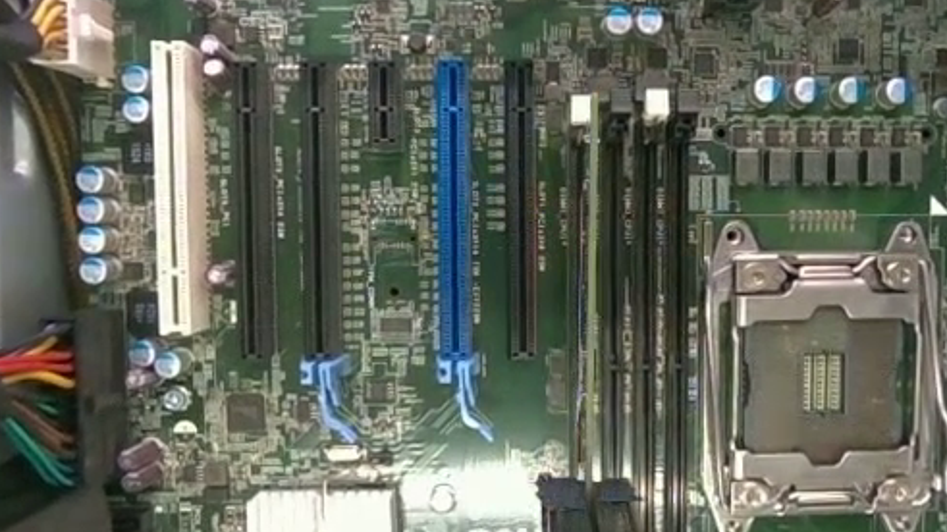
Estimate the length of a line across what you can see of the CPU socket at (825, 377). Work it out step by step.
Physical size ~ 8.2 cm
Edges: (823, 253), (829, 511)
Size in the image = sqrt((829 - 823)**2 + (511 - 253)**2) = 258 px
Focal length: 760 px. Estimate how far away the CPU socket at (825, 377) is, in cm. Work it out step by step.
Depth = focal length * physical size / size in the image = 760 * 8.2 / 258 = 24.2 cm
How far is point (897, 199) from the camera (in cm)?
24.2
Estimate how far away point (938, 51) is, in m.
0.239
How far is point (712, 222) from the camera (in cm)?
24.0
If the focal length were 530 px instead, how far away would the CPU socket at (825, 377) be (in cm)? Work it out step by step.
Depth = focal length * physical size / size in the image = 530 * 8.2 / 258 = 16.8 cm
